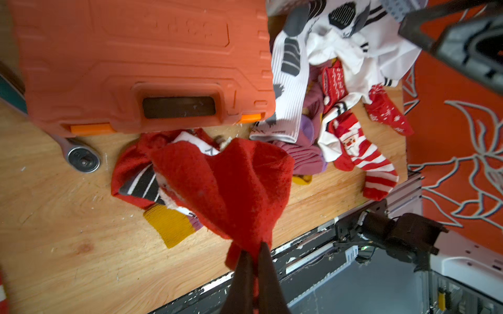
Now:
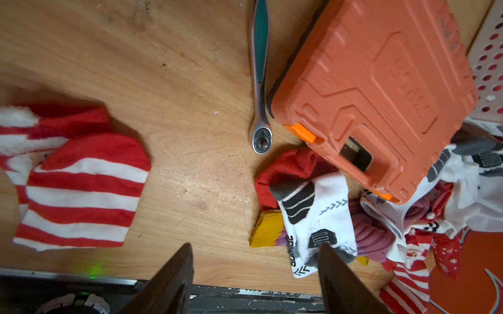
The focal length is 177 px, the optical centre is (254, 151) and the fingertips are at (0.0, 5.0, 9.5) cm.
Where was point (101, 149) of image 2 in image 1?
out of view
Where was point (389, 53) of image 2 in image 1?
[106, 11]
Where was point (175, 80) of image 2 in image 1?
out of view
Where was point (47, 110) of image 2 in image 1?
out of view
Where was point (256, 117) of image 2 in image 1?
[65, 146]
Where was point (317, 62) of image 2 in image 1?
[27, 70]
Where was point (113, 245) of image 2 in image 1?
out of view
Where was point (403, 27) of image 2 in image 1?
out of view
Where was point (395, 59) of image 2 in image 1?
[119, 11]
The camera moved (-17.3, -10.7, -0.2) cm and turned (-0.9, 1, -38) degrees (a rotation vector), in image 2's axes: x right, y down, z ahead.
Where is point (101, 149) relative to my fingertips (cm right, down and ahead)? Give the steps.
Match in image 1: out of view, so can't triangulate
Depth by eye ≈ 16.0 cm
Right of the camera = (x - centre x) × depth / focal length = (101 - 254) × 16.0 / 177 = -13.8 cm
Down from the camera = (y - centre y) × depth / focal length = (149 - 151) × 16.0 / 177 = -0.2 cm
From the fingertips = (right, down, depth) - fingertips = (-13.8, -0.2, 16.0) - (0.0, 5.0, 9.5) = (-13.8, -5.2, 6.5) cm
Between the fingers? no
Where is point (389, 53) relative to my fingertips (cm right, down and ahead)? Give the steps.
Match in image 1: (106, 11)
Lens distortion: small
Corrected for the turn = (106, 11) rotated by (0.9, -1, 38) degrees = (221, -59)
Disparity in x = 221 - 389 = -168 px
Pixels from centre = 221 - 254 = -33 px
Depth = (focal length × move right - pixels from centre × move ahead) / disparity = (177 × (-17.3) - (-33) × (-0.2)) / (-168) = (-3062.1 - 6.6) / (-168) = -3068.7 / (-168) = 18.3 cm
Right of the camera ≈ 14.1 cm
Down from the camera ≈ -9.6 cm
From the fingertips = (right, down, depth) - fingertips = (14.1, -9.6, 18.3) - (0.0, 5.0, 9.5) = (14.1, -14.6, 8.8) cm
Between the fingers? no
